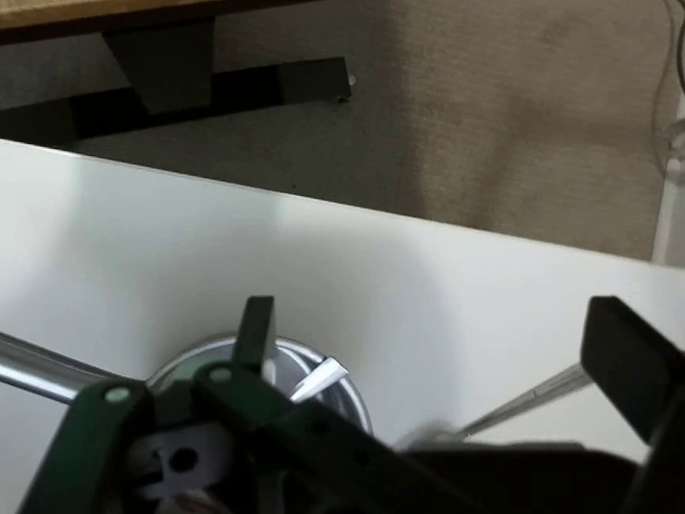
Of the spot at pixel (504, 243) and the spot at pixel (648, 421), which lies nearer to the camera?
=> The spot at pixel (648, 421).
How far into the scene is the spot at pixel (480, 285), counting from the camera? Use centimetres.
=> About 45.3 centimetres.
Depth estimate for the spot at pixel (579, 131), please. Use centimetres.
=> About 141.0 centimetres.
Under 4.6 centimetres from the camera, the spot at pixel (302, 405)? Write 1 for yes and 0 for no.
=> 0
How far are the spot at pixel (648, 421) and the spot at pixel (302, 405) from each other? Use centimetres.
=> About 8.4 centimetres.
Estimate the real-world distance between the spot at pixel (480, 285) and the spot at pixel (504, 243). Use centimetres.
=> About 3.9 centimetres.
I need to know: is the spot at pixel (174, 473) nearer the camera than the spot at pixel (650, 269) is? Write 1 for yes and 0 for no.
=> 1
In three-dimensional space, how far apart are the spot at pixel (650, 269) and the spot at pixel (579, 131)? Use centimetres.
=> About 102.8 centimetres.
